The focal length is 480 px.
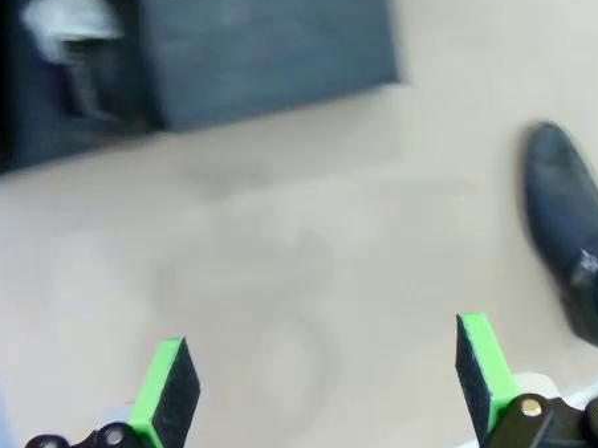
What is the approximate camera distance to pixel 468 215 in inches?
19.06

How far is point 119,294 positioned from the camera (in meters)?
0.445

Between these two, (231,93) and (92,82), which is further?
(231,93)

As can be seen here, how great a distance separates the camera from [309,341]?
1.534 feet

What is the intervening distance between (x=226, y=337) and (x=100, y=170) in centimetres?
20.3

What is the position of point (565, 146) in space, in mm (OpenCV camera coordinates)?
(289, -82, 464)

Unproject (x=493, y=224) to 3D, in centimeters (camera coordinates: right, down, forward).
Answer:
(20.8, 0.2, 48.8)

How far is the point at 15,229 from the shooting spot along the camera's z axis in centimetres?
43.0

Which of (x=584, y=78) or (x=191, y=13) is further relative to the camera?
(x=584, y=78)

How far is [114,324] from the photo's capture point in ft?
1.458

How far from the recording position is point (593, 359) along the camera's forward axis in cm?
50.9

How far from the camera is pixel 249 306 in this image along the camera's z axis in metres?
0.460

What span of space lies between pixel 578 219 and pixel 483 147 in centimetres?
12.8

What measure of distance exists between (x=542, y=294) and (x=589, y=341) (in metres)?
0.080

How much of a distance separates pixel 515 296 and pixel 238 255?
0.303 m

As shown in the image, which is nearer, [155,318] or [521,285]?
[155,318]

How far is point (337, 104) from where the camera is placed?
46.6cm

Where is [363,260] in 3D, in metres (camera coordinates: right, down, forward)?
(0.064, 0.036, 0.472)

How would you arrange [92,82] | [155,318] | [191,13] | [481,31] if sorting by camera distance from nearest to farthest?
[92,82] → [191,13] → [155,318] → [481,31]

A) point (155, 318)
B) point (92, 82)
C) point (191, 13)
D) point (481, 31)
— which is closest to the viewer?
point (92, 82)

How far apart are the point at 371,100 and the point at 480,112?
0.403 feet

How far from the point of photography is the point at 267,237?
46.1cm

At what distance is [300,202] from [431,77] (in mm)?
191
